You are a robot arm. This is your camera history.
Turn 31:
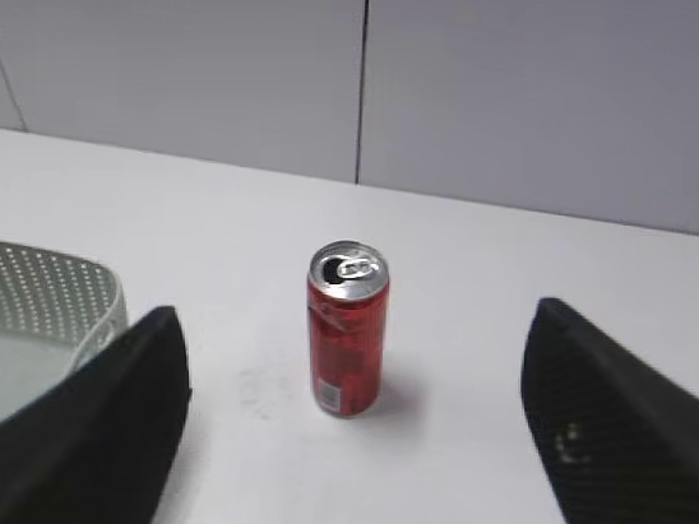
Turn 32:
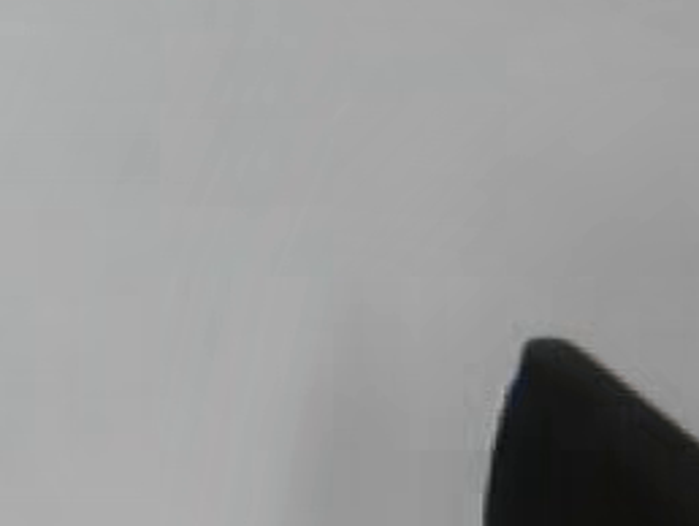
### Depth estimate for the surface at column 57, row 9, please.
15.1 inches.

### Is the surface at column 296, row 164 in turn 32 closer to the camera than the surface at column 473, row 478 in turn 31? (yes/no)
Yes.

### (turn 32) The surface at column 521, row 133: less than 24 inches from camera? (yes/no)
Yes.

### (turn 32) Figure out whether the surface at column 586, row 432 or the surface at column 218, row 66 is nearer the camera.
The surface at column 586, row 432.

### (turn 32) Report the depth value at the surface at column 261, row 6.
15.4 inches.

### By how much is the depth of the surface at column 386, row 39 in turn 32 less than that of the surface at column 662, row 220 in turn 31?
9.1 inches.

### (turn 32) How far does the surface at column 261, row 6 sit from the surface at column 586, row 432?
11.9 inches.

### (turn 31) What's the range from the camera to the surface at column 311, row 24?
22.2 inches.

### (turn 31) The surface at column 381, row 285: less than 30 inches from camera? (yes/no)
Yes.

